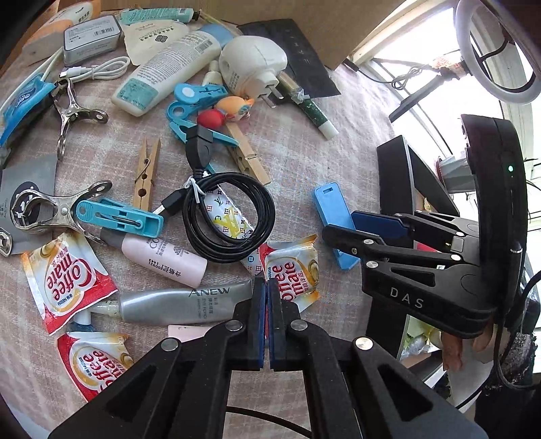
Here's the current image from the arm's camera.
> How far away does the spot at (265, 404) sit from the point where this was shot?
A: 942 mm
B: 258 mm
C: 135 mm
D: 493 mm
C
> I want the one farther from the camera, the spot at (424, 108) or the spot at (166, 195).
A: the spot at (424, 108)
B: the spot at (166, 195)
A
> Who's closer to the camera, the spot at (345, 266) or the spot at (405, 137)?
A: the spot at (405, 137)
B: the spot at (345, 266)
B
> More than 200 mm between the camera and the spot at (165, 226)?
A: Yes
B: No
B
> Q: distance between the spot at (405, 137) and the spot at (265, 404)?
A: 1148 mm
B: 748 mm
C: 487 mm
C
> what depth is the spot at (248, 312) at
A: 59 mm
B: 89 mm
B
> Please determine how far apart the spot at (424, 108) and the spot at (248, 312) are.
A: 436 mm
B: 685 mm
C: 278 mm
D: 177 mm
B
